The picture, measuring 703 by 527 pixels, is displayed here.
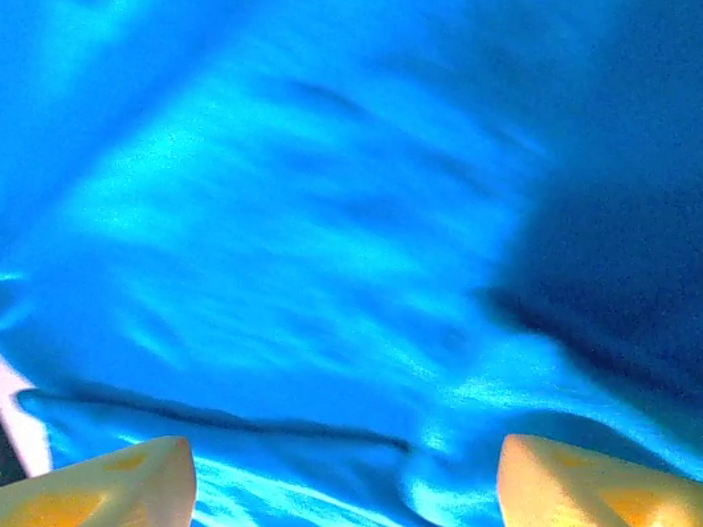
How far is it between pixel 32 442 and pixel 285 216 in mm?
537

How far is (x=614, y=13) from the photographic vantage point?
8.4cm

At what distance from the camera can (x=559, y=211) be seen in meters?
0.101

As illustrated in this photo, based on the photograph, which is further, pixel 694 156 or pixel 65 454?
pixel 65 454

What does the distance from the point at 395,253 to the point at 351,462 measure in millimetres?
78

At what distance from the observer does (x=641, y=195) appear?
0.300 feet

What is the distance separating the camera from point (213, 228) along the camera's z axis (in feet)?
0.566

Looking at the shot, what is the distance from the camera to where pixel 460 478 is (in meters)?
0.139

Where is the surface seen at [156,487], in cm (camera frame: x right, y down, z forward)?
(-2.9, 3.3, 7.6)

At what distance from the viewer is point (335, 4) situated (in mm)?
113

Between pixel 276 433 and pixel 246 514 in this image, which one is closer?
pixel 276 433

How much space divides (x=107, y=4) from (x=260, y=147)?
0.073 meters

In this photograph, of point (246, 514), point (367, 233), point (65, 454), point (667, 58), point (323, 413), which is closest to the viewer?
point (667, 58)

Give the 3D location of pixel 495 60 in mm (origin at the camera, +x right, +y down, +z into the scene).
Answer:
(27, -38, 98)

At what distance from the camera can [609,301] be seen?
0.102m

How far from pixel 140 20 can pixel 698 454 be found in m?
0.182

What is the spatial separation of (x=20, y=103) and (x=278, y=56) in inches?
7.13

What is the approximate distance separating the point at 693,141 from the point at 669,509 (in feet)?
0.184

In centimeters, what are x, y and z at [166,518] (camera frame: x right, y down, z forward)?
(-2.9, 4.0, 7.9)

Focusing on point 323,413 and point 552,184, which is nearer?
point 552,184

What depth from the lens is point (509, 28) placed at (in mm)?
94

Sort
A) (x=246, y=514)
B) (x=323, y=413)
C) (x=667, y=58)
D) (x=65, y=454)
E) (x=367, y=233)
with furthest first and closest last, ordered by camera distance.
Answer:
1. (x=65, y=454)
2. (x=246, y=514)
3. (x=323, y=413)
4. (x=367, y=233)
5. (x=667, y=58)

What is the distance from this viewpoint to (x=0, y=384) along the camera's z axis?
0.532 m
